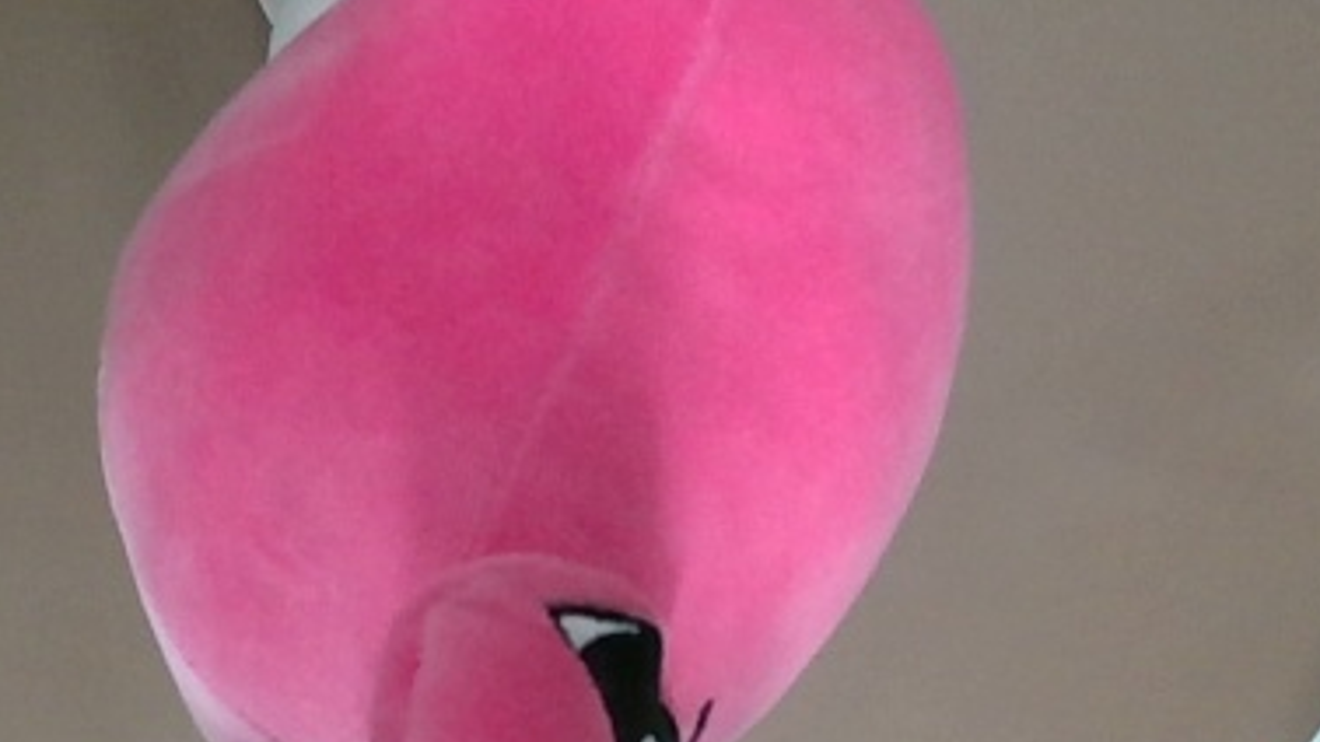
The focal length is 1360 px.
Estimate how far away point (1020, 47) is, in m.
0.491
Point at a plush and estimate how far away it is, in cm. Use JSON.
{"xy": [540, 306], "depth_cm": 16.4}
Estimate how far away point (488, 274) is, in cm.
16.5
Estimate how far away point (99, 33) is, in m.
0.516
